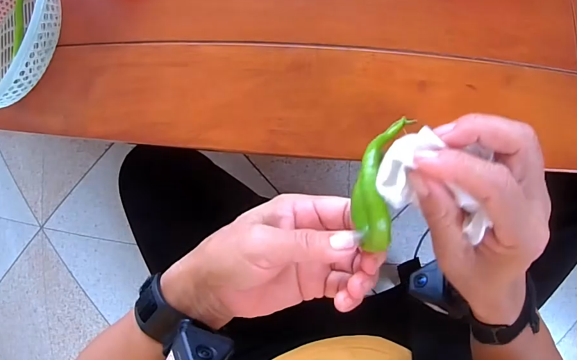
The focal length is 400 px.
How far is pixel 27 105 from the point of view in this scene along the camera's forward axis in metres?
0.327

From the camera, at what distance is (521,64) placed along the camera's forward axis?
0.272m

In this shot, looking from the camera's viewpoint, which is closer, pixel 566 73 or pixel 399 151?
pixel 399 151

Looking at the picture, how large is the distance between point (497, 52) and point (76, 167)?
953mm

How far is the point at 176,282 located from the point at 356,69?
0.200 m

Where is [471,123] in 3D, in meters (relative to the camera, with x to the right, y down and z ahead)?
(0.086, -0.025, 0.170)

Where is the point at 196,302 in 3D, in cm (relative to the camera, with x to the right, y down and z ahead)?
(-6.0, 8.2, 24.8)

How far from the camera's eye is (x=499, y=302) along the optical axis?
215 millimetres

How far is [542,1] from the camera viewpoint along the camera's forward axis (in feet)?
0.889

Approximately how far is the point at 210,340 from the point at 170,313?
4.0cm

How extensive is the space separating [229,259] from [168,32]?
19.9cm

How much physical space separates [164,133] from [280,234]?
0.144 metres

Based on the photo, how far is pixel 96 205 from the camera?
2.949 feet

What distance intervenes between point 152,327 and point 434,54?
0.953 feet

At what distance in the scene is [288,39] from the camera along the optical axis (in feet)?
0.964

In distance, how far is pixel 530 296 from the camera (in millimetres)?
239

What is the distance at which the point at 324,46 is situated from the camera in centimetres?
29.1

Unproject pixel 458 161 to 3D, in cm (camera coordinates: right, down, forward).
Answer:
(7.7, -0.7, 16.7)

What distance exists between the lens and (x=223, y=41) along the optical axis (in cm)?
29.9
